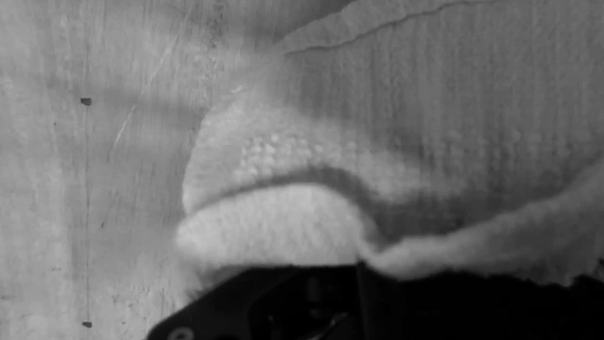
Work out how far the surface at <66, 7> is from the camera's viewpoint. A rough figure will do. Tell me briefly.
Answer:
Roughly 9 inches from the viewpoint.
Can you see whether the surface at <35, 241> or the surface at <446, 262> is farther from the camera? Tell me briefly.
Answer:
The surface at <35, 241> is further away.
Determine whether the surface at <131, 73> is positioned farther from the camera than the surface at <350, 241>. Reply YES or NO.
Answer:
YES
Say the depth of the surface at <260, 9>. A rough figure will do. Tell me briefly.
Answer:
Somewhere near 9 inches.
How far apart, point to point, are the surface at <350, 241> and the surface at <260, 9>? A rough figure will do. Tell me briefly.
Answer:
Estimated: 6 inches.
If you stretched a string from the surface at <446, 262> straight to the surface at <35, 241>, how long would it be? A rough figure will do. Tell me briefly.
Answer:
Approximately 10 inches.
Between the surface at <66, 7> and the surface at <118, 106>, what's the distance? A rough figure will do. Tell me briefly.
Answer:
My estimate is 2 inches.
